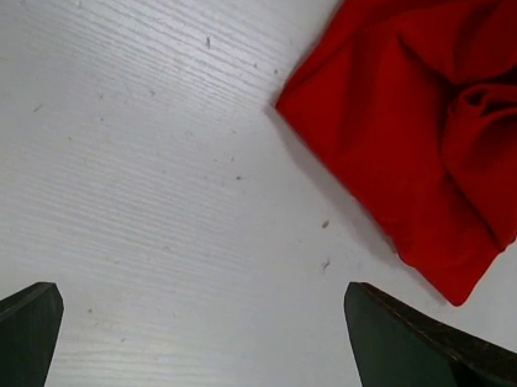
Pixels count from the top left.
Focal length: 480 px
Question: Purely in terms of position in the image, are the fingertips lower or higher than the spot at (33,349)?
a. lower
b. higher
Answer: b

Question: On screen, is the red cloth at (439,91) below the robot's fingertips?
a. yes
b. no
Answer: b

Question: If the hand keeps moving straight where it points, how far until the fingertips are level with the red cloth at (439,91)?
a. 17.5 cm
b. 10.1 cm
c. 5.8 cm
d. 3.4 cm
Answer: a

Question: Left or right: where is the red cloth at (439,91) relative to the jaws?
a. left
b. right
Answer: b

